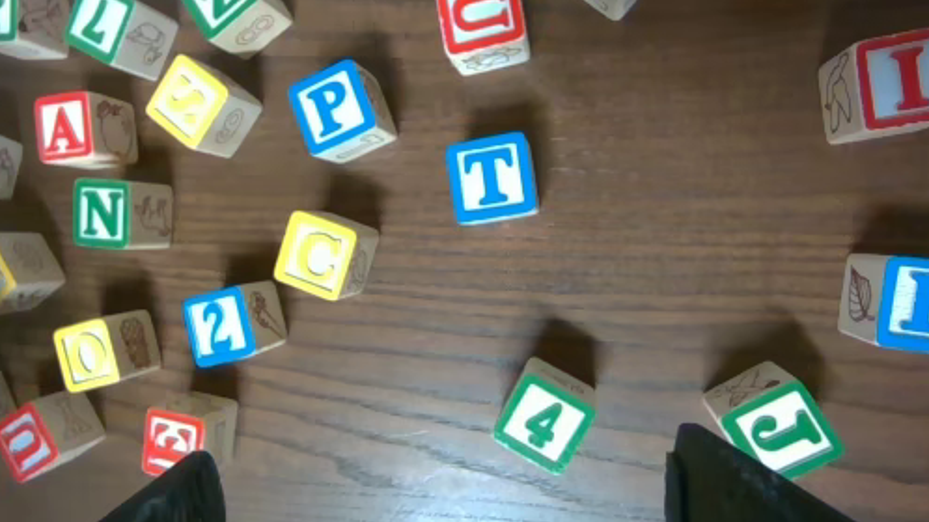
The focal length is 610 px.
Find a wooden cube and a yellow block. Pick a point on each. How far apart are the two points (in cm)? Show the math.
Wooden cube: pixel (6, 271), depth ≈ 28.0 cm
Yellow block: pixel (187, 101), depth ≈ 25.2 cm
Gap in the image plane ≈ 12.0 cm
Depth gap = 28.0 - 25.2 = 2.8 cm
Straight-line distance = √(gap in the image plane² + depth gap²) = √(12.0² + 2.8²) = 12.3 cm
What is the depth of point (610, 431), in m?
0.248
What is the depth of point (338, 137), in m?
0.237
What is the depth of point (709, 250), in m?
0.236
